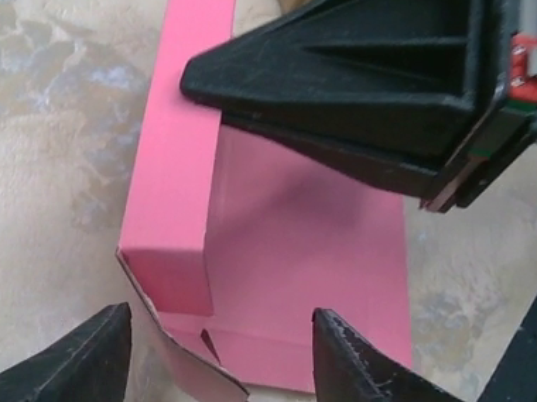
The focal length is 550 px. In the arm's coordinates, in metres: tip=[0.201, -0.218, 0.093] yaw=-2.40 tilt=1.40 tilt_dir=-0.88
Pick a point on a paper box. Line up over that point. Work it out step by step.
Paper box: pixel (246, 237)
Going straight down, the gripper lands at: (164, 395)
Offset right in the image ≈ 0.033 m
Offset up in the image ≈ 0.077 m
Image right, in the arm's axes = (cos(yaw), sin(yaw)) = (cos(-2.40), sin(-2.40)) = (-0.737, -0.675)
Image up, in the arm's axes = (-sin(yaw), cos(yaw)) = (0.675, -0.737)
Move = offset right · image right + offset up · image up = 0.033 · (-0.737, -0.675) + 0.077 · (0.675, -0.737) = (0.028, -0.079) m
Target = tip + move = (0.201, -0.218) + (0.028, -0.079) = (0.229, -0.297) m
Distance to move = √(0.028² + (-0.079)²) = 0.084 m
Lined up before moving (within 0.02 m)? 0.084 ≥ 0.02, so no
